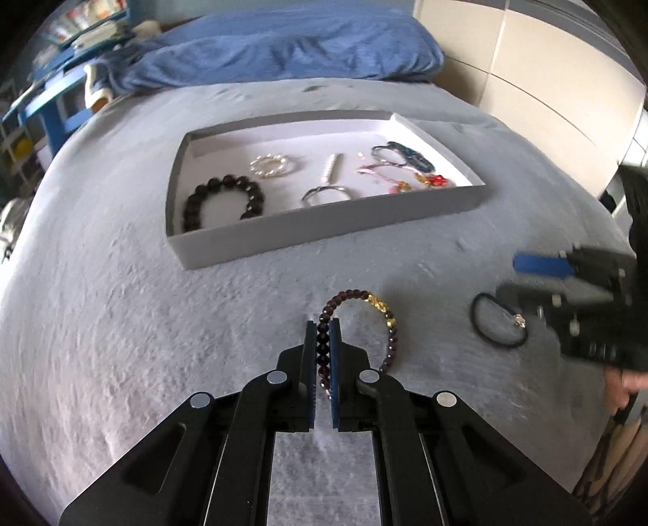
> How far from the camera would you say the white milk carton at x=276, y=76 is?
I don't see a white milk carton.
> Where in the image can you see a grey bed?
x=121, y=324
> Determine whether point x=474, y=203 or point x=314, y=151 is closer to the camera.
point x=474, y=203
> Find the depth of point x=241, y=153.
about 0.263 metres
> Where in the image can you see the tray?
x=324, y=235
